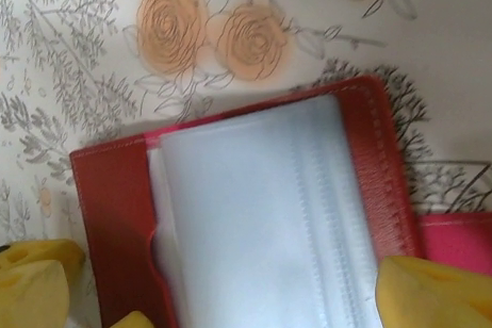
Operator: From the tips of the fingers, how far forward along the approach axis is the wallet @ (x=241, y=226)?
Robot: 4.5 centimetres
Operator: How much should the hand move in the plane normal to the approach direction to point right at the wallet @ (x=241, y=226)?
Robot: 0.7 centimetres right, 2.2 centimetres down
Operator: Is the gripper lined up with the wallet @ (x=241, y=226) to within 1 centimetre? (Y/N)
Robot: N
